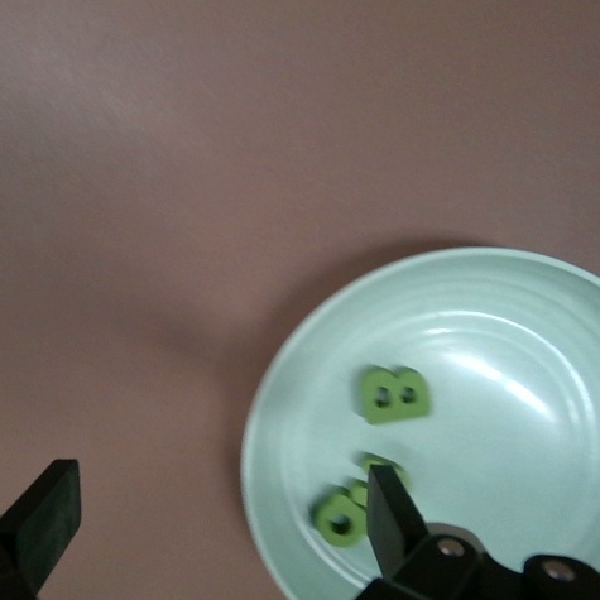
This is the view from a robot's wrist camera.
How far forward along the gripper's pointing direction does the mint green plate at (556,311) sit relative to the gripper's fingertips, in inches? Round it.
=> 2
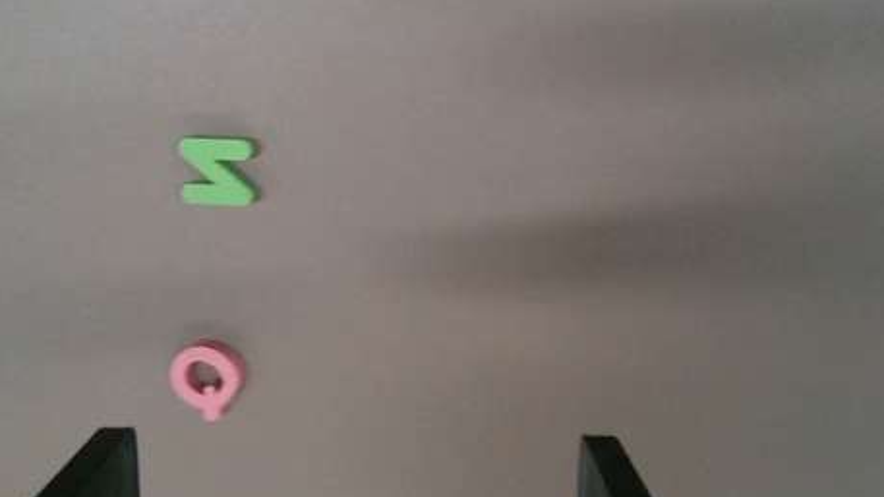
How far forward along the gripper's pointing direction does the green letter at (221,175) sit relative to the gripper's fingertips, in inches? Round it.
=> 7
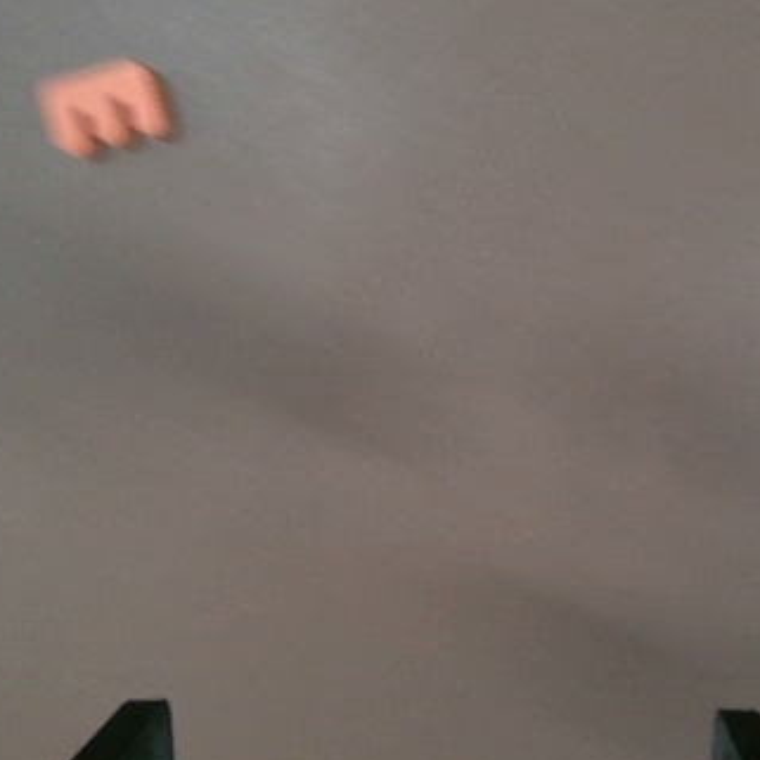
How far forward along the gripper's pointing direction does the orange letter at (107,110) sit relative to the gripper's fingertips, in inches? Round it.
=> 4
